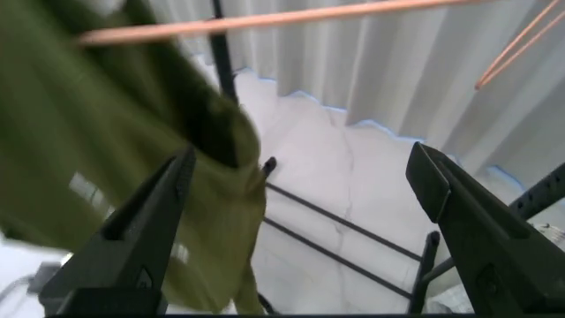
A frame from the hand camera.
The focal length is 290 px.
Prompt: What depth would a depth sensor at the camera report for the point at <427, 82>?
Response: 1126 mm

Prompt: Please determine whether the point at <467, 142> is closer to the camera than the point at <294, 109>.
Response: yes

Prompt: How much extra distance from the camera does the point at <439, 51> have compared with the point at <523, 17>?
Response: 223 mm

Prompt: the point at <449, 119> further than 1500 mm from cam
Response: no

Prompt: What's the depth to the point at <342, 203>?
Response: 1179 mm

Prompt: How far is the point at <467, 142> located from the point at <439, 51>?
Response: 405 mm

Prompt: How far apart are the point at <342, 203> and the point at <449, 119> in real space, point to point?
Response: 551 mm

